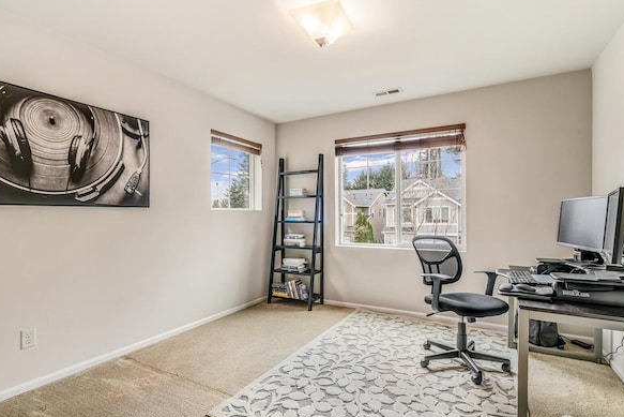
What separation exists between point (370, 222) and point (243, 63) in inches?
88.1

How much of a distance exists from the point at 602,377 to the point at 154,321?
3449mm

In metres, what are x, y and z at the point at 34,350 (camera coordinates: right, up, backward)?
(-1.81, -0.92, -2.12)

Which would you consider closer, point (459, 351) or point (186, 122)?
point (459, 351)

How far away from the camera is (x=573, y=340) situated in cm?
278

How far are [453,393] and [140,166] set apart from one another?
2875 millimetres

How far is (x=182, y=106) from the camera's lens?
3.17m

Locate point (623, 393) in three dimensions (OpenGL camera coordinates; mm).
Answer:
(1940, -1153, -2011)

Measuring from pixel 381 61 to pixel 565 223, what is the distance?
6.07 feet

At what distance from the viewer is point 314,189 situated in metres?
4.23

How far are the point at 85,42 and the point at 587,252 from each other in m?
3.76

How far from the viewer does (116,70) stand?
8.55 ft

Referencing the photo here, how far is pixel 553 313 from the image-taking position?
147cm

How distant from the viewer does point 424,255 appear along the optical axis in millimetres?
2712

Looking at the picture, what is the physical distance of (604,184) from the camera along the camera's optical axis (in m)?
2.55

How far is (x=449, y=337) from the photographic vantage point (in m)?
2.92

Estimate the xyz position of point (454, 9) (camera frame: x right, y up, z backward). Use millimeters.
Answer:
(881, 1233, -2025)

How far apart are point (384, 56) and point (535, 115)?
1.59 m

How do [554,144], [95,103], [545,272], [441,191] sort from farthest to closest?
[441,191] > [554,144] > [95,103] > [545,272]

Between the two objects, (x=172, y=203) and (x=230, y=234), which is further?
(x=230, y=234)

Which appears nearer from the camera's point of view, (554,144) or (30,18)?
(30,18)

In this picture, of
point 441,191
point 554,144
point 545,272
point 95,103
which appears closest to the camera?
point 545,272

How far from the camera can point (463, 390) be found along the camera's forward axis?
205cm
